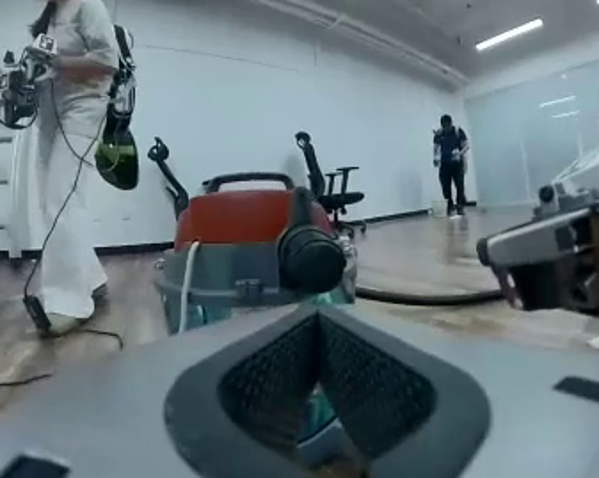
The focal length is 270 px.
Distance from camera to the spot at pixel 399,36 minus distance to the spot at pixel 251,93: what is it? Report lengths in feet.

The front-to-back separation from the spot at pixel 251,93 back to the spot at pixel 399,36 is 2.5ft.

How far do you reckon the spot at pixel 447,36 is from the spot at pixel 205,148? Report lengths in feet.

A straight line from the spot at pixel 447,36 to the spot at pixel 205,148 would be 18.0ft long.

Which lies at the greater depth: the spot at pixel 205,148 or the spot at pixel 532,38?

Of the spot at pixel 205,148 and the spot at pixel 532,38, the one with the larger depth is the spot at pixel 532,38.

between the spot at pixel 295,151 and the spot at pixel 365,183 which is further from camera

Between the spot at pixel 365,183 and the spot at pixel 295,151, the one that lies farther from the camera is the spot at pixel 365,183.

Distance of the spot at pixel 447,36 from the lens? Report lengths in feet.

The spot at pixel 447,36 has a depth from the camera of 13.5ft.

Distance from the spot at pixel 295,151 to the spot at pixel 399,36? Report lengths in feet.

distance from the spot at pixel 399,36 to the spot at pixel 295,151 is roughly 10.1ft

